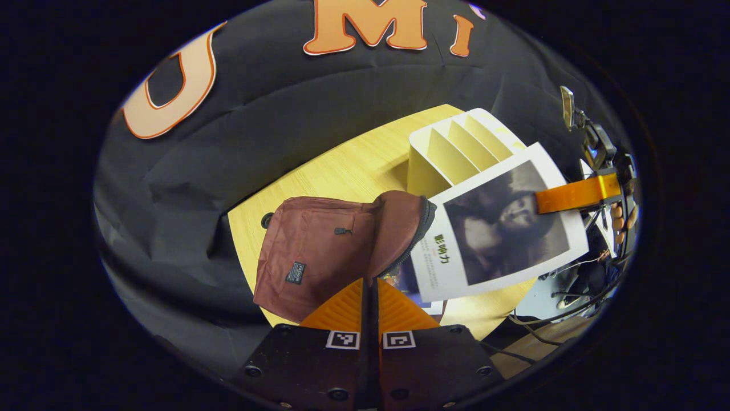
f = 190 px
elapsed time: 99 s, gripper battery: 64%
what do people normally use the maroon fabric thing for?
it's a bag, so it's normally used for carrying stuff around.
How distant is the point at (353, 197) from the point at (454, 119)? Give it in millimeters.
367
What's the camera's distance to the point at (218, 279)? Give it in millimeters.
397
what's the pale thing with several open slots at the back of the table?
a desktop file organizer
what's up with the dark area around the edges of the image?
black border from a fisheye-style lens
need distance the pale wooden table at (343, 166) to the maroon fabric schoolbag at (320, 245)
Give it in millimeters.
303
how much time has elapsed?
99 seconds have elapsed.
